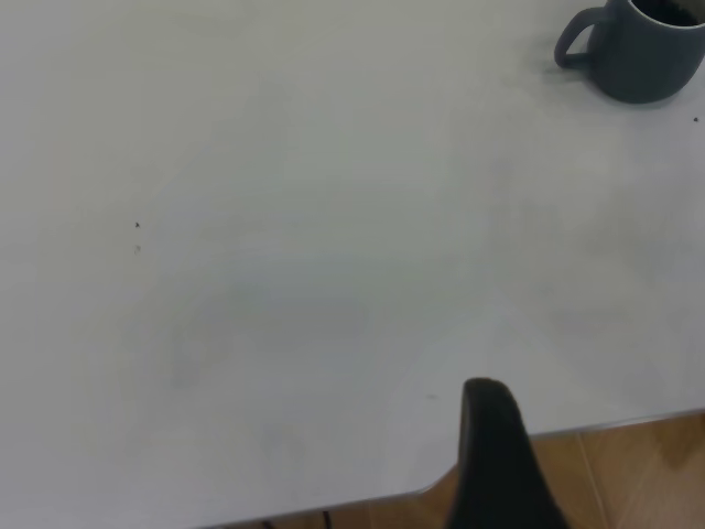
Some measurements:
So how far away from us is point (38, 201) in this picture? 54.7 centimeters.
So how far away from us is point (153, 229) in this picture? 53.5 centimeters.
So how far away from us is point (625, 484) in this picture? 143.6 centimeters.
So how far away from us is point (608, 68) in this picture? 57.8 centimeters.
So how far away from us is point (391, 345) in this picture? 49.3 centimeters.
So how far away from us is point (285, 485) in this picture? 45.0 centimeters.
